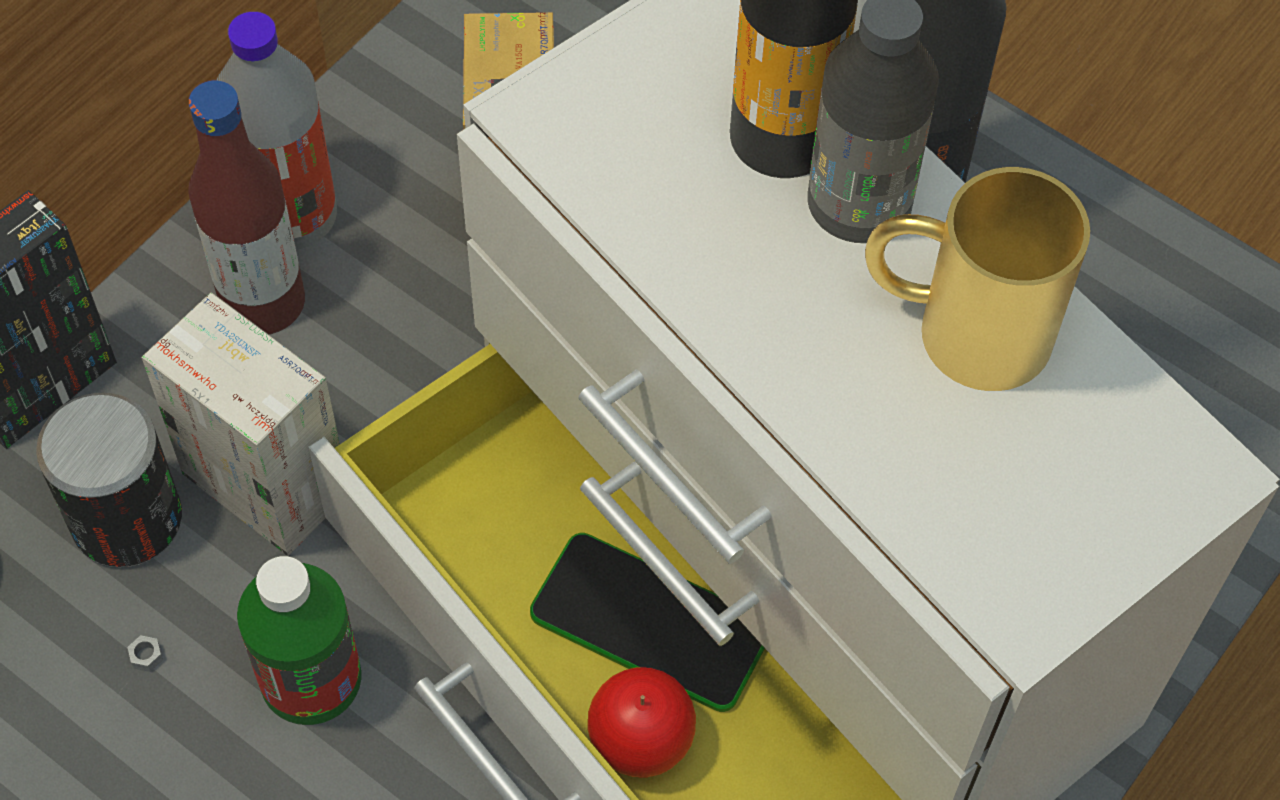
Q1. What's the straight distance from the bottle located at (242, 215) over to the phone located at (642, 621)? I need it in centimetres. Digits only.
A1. 37

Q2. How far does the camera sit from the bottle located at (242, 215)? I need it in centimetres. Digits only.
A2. 145

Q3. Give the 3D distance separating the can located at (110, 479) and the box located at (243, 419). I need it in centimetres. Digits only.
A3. 10

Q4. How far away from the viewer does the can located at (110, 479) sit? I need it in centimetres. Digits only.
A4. 140

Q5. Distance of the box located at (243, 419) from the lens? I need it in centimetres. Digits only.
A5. 136

